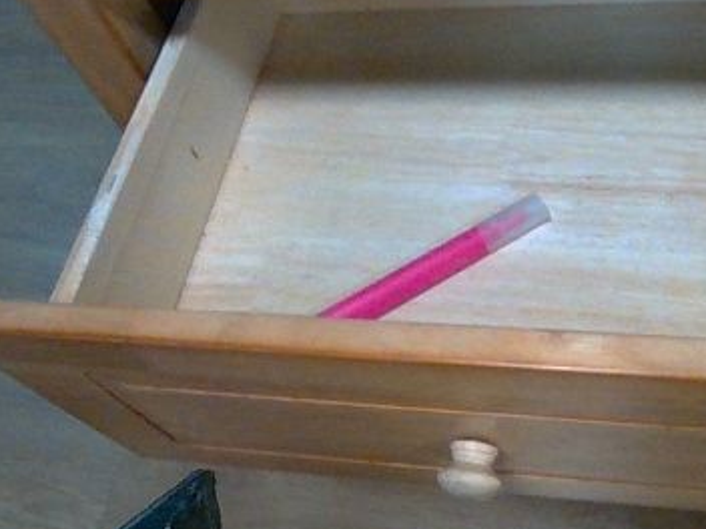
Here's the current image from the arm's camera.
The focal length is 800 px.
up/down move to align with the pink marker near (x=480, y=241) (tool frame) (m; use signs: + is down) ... 0.091
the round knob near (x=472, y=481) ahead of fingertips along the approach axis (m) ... 0.143
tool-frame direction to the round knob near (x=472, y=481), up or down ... down
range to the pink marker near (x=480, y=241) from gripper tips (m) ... 0.285
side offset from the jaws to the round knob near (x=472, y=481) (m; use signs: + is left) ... 0.006
